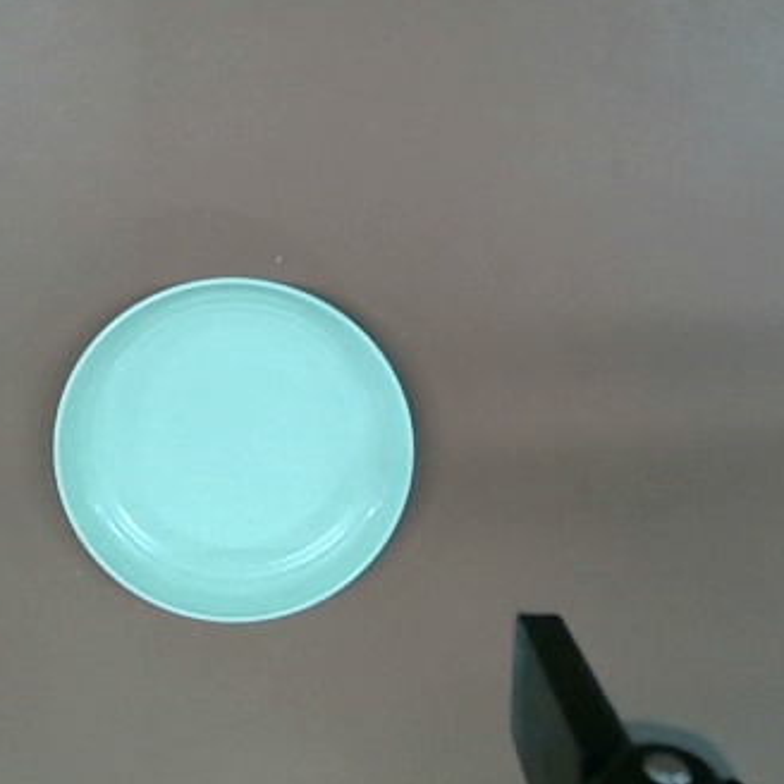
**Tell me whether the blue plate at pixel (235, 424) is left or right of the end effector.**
Left.

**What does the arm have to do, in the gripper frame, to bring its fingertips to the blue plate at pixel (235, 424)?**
Left 2.9 cm, down 5.5 cm, forward 36.2 cm.

